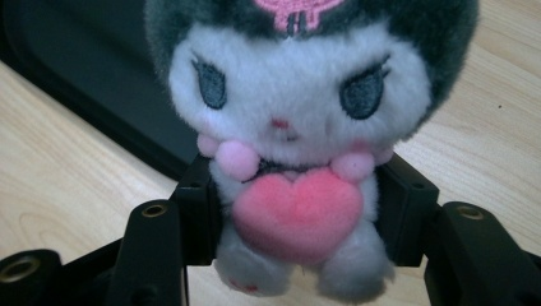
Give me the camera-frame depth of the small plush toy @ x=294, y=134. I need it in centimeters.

That's 6.4 cm.

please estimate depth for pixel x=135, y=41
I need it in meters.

It's about 0.211 m away.

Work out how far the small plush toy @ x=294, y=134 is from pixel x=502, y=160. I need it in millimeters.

That's roughly 185 mm.

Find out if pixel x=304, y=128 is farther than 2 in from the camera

yes

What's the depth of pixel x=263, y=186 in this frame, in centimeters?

Close to 7.0 cm.

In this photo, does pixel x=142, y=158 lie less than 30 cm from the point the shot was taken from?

yes

